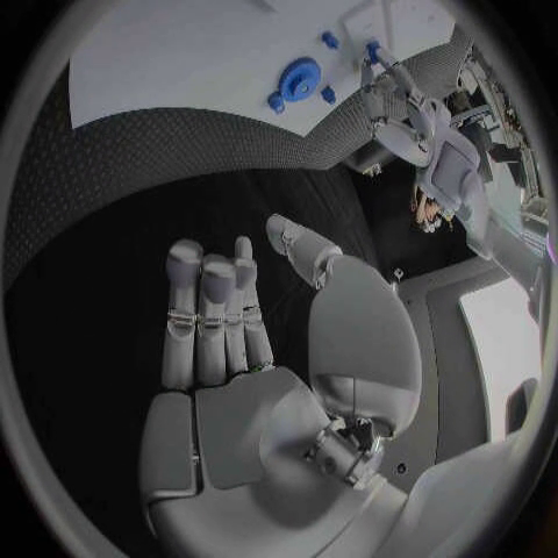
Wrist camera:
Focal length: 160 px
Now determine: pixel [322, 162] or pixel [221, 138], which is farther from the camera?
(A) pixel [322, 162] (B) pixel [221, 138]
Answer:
(A)
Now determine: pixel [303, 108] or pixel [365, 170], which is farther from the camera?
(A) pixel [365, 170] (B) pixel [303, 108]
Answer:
(A)
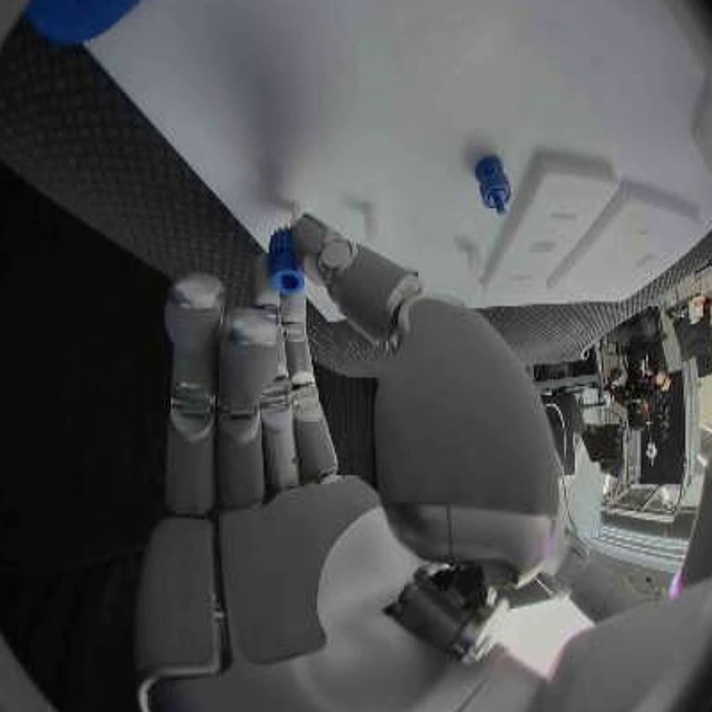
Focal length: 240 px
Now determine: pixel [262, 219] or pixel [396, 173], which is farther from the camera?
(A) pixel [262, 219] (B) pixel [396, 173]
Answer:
(A)
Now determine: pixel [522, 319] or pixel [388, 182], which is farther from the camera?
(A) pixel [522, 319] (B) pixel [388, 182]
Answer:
(A)
